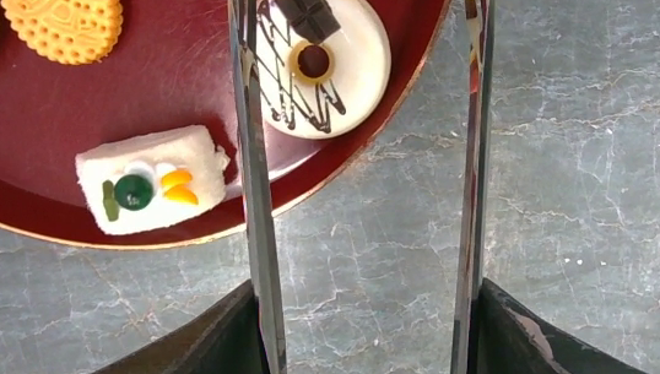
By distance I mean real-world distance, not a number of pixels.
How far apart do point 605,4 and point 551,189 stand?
0.301 ft

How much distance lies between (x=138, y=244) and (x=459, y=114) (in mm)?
166

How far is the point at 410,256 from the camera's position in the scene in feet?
0.924

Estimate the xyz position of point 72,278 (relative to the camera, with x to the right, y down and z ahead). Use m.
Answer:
(-0.136, 0.050, 0.291)

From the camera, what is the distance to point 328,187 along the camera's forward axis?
273mm

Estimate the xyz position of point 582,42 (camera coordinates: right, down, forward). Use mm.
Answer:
(121, -69, 249)

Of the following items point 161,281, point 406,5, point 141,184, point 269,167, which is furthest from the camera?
point 161,281

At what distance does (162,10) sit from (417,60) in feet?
0.385

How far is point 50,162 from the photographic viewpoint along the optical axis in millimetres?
270

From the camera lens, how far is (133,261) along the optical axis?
0.288 metres

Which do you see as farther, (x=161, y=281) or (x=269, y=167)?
(x=161, y=281)

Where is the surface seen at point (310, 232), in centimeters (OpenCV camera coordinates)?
(-0.9, 2.4, 28.0)

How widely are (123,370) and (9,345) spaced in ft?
0.881

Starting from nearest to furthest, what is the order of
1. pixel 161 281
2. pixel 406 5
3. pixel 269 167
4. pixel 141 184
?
pixel 141 184
pixel 406 5
pixel 269 167
pixel 161 281

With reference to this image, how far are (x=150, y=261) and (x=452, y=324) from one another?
16.8 cm

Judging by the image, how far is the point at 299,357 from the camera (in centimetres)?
30.1

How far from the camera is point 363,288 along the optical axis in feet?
0.943

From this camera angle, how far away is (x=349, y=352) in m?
0.298

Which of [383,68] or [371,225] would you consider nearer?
[383,68]

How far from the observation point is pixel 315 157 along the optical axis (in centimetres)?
25.5

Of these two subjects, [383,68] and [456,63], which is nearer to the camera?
[383,68]

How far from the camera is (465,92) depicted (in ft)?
0.844

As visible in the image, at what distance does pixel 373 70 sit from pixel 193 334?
0.504ft
